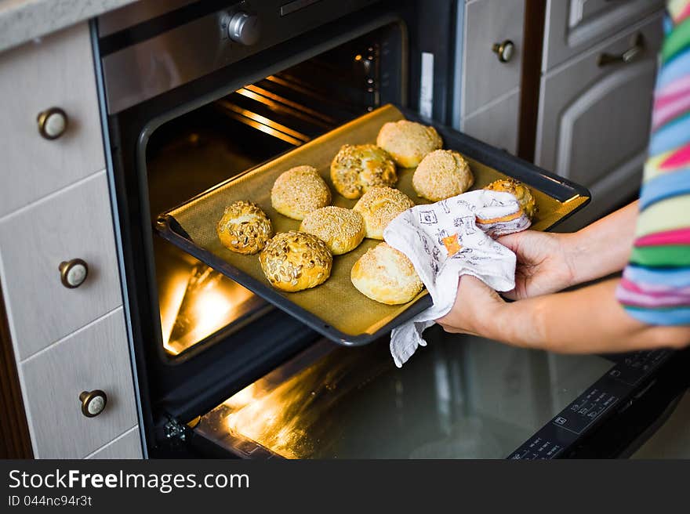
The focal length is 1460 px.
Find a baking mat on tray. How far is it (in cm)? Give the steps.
Pixel: (338, 290)
Opposite edges: (159, 233), (586, 190)
Span in pixels = sqrt((586 - 159)**2 + (233 - 190)**2) = 429 px
Physical span ~ 50.5 cm
Depth = focal length * physical span / span in pixels = 1460 * 50.5 / 429 = 171.9 cm
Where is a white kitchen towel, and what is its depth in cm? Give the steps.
Pixel: (454, 252)
Opposite edges: (391, 354), (498, 193)
Span in pixels = sqrt((498 - 391)**2 + (354 - 193)**2) = 193 px
Physical span ~ 21.6 cm
Depth = focal length * physical span / span in pixels = 1460 * 21.6 / 193 = 163.4 cm
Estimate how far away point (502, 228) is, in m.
1.664
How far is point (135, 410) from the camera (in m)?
1.736
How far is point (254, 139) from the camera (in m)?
1.888
